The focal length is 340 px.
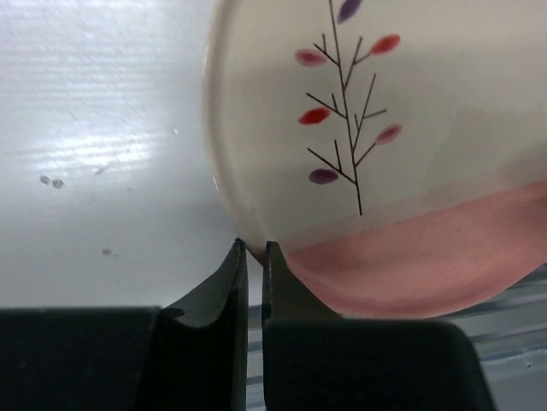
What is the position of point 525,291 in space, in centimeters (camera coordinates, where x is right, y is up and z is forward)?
(17.3, -5.7, 22.7)

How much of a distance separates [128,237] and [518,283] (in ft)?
0.806

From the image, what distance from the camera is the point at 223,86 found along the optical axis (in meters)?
0.136

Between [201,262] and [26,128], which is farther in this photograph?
[201,262]

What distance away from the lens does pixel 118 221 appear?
0.520 ft

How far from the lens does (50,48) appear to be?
12.6 centimetres

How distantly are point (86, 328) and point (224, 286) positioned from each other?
0.199 feet

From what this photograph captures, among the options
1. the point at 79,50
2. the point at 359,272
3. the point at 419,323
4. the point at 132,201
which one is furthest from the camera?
the point at 359,272

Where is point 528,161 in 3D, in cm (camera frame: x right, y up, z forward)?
(13.3, 2.4, 17.2)

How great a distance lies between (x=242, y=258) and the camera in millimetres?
121

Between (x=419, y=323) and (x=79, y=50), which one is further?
(x=79, y=50)

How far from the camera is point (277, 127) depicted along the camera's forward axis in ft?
0.478

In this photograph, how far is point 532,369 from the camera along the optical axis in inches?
10.34

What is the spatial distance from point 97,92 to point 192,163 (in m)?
0.047

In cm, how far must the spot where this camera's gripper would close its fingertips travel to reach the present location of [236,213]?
2.1

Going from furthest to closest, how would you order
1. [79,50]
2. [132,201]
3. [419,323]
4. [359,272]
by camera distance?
1. [359,272]
2. [132,201]
3. [79,50]
4. [419,323]

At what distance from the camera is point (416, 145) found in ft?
0.524

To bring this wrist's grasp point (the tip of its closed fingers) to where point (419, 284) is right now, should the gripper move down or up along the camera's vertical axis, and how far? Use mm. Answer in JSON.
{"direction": "down", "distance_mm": 24}

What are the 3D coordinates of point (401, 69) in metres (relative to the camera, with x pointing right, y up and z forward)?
(0.056, 0.060, 0.144)

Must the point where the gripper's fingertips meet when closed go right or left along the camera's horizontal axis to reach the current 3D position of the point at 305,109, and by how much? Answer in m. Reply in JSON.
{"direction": "right", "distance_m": 0.020}

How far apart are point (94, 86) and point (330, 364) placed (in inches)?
5.64

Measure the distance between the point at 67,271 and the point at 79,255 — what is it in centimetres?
1.1

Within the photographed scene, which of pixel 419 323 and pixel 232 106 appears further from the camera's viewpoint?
pixel 232 106

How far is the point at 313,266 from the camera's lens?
172 millimetres

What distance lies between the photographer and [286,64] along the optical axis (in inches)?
5.34

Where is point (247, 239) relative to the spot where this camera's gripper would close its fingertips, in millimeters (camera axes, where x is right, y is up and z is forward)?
(-6, 2, 13)
